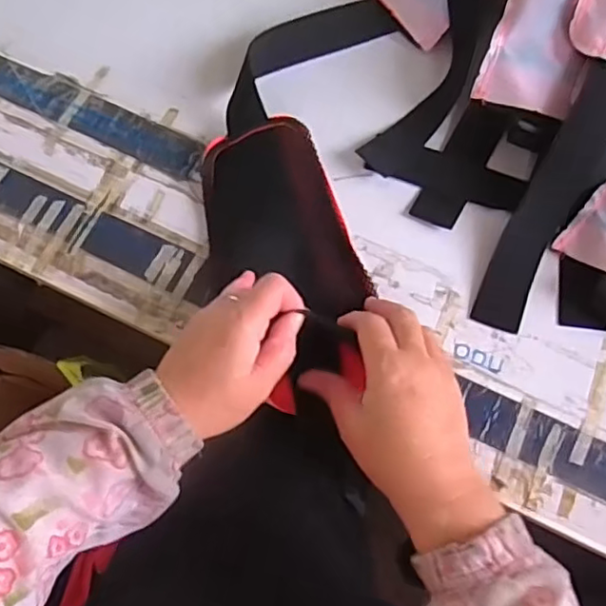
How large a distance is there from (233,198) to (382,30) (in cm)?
22.7

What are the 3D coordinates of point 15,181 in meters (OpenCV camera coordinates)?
(-0.253, -0.107, 0.533)

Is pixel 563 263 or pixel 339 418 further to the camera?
pixel 563 263

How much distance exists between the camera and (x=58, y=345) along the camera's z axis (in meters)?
1.215

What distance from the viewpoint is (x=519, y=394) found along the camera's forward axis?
46.1 cm

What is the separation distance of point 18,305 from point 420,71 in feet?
2.907

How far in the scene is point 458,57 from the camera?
539 mm

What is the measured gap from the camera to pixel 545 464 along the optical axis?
0.442 m

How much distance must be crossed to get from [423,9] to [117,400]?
438 millimetres

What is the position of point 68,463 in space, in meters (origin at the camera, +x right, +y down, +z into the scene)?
(-0.132, 0.090, 0.344)

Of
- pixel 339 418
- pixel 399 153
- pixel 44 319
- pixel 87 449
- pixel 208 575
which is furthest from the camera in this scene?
pixel 44 319

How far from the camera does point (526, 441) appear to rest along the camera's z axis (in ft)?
1.469

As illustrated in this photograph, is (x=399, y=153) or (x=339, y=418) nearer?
(x=339, y=418)

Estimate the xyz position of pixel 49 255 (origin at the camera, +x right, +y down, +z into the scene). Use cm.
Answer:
(-21.2, -4.0, 51.0)

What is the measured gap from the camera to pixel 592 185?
489mm

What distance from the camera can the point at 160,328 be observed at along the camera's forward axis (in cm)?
48.3

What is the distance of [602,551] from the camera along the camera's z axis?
42.2 centimetres

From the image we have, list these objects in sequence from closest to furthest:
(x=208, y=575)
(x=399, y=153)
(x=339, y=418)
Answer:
(x=339, y=418), (x=208, y=575), (x=399, y=153)

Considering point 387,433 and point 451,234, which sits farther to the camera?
point 451,234

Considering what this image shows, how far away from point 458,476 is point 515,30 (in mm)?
359

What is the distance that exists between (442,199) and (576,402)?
19.0 cm

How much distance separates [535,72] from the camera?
49.2 centimetres

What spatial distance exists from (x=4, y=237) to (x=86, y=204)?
72mm
